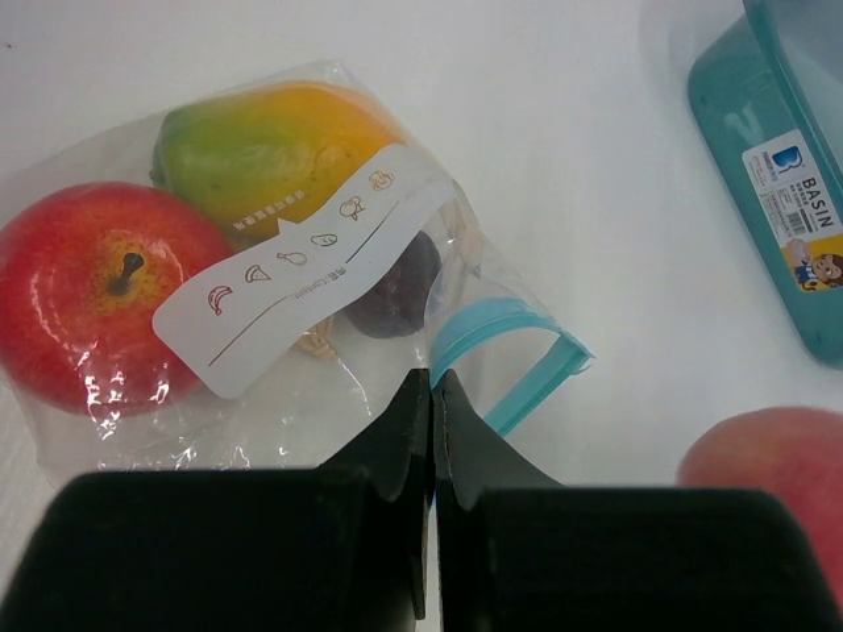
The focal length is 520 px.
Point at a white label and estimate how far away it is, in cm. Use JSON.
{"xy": [244, 310], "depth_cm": 16.0}
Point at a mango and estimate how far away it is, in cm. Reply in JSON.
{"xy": [258, 157], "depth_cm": 18.5}
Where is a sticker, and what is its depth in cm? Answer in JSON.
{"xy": [783, 170], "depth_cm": 38.3}
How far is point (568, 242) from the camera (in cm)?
33.4
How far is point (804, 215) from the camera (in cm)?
38.3
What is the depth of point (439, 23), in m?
0.33
